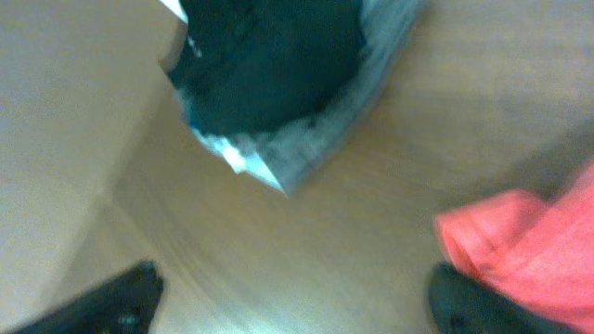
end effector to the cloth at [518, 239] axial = 7 centimeters
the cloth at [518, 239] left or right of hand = Right
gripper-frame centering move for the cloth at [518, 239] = 13 centimeters right / 4 centimeters down
